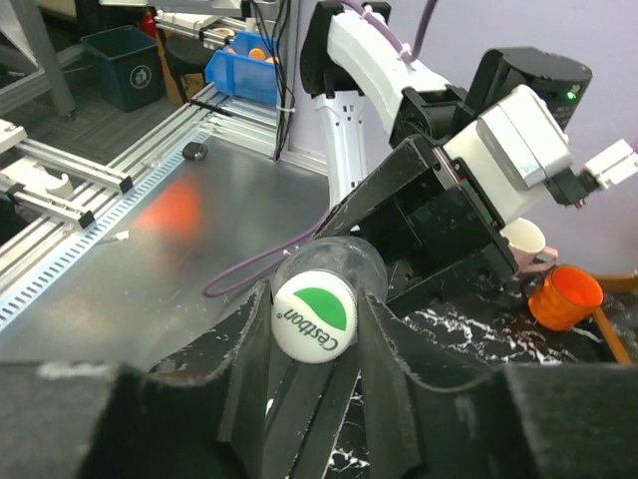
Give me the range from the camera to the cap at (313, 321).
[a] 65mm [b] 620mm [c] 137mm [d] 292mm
[c] 137mm

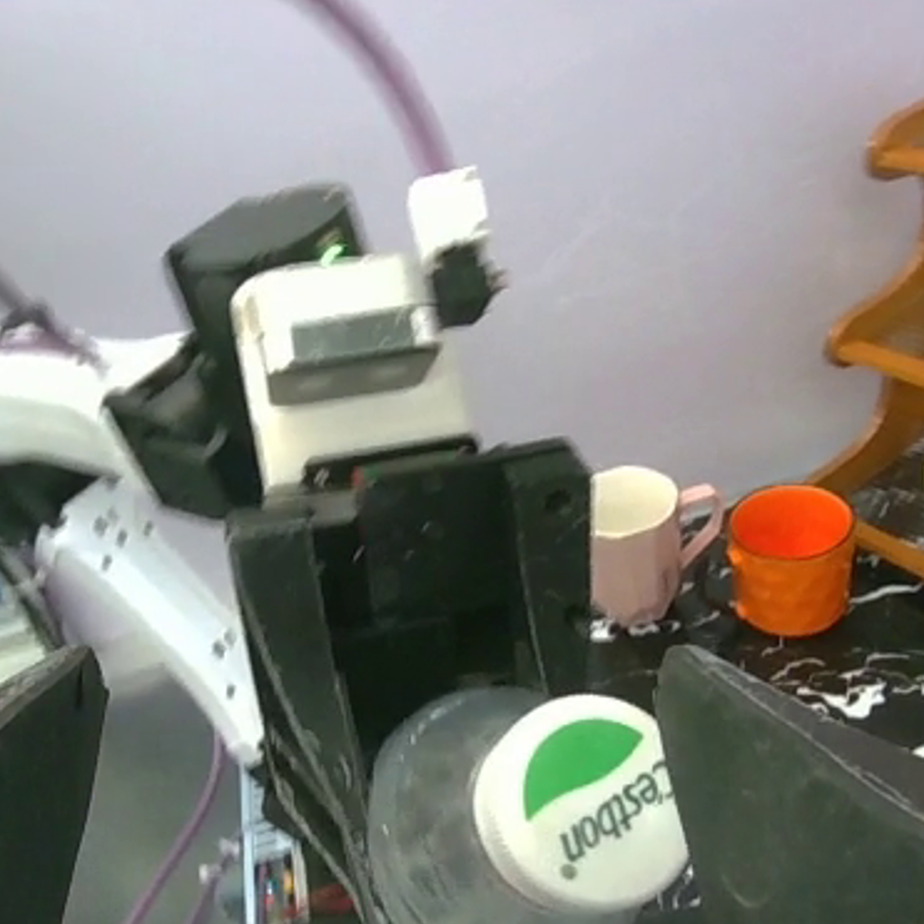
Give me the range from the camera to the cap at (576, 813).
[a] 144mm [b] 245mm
[a] 144mm

